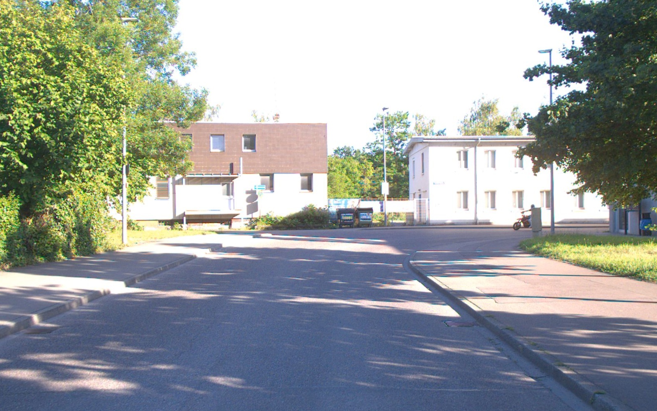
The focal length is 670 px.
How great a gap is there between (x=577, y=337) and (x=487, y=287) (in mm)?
4638

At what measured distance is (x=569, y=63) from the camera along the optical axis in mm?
13243

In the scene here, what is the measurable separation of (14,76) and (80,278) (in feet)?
20.1

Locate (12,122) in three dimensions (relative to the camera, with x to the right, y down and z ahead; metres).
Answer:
(-8.03, -2.01, 17.24)

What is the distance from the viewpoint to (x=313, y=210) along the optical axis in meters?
49.9

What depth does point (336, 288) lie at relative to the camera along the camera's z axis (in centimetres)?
1311

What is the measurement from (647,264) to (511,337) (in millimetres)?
6841

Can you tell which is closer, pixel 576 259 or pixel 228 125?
pixel 576 259

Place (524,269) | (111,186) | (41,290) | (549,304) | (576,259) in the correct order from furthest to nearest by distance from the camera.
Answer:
(111,186)
(576,259)
(524,269)
(41,290)
(549,304)

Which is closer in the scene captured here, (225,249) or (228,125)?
(225,249)

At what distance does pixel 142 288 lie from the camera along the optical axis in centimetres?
1369

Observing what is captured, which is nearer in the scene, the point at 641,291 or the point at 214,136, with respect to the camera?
the point at 641,291

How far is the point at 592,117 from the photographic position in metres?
12.4

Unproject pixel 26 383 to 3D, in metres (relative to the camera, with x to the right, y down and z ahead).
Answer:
(-2.81, 1.58, 6.29)

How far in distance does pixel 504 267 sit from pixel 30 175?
505 inches

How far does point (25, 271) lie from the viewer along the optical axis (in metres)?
16.3

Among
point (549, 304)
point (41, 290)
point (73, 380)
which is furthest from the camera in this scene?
point (41, 290)

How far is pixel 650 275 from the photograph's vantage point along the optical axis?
42.0 ft

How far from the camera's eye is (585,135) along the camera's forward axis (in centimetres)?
1279

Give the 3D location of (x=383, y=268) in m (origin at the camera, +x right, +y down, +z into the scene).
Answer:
(1.43, 1.56, 17.32)

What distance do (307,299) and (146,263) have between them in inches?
310

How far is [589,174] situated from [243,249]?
14.1 metres

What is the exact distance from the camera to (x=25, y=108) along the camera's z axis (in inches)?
709
